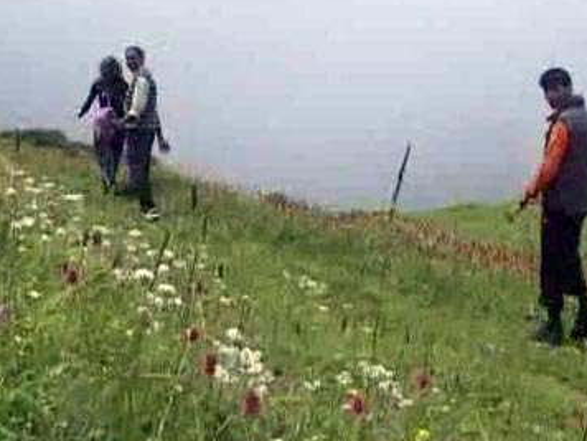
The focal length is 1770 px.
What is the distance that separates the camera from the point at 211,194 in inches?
911

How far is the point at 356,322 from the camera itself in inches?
508

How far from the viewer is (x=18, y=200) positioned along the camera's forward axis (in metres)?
10.3

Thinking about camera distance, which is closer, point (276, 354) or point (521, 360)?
point (276, 354)

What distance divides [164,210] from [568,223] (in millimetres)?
5305

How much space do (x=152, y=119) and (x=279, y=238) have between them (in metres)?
2.02

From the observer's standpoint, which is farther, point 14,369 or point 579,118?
point 579,118

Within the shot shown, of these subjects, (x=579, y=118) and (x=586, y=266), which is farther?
(x=586, y=266)

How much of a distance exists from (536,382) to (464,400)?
2677mm

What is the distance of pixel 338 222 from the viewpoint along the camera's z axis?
25.3 meters

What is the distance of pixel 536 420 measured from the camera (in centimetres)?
1093

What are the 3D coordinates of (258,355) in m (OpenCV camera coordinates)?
(-0.15, 0.56, 7.28)

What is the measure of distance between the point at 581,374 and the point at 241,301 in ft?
11.7

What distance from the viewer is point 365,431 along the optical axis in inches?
272

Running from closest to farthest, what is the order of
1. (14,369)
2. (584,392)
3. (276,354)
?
(14,369)
(276,354)
(584,392)

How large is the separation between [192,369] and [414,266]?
1359 cm

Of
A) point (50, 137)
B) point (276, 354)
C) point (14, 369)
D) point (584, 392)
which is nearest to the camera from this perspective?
point (14, 369)

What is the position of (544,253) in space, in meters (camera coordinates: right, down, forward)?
(2.19, 0.29, 15.39)

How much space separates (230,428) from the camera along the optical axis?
19.4ft

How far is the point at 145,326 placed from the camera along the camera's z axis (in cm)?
683

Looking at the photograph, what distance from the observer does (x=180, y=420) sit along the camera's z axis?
5.75 meters

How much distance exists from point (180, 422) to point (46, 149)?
62.6 ft

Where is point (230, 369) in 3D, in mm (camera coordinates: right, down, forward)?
(-240, 562, 6675)
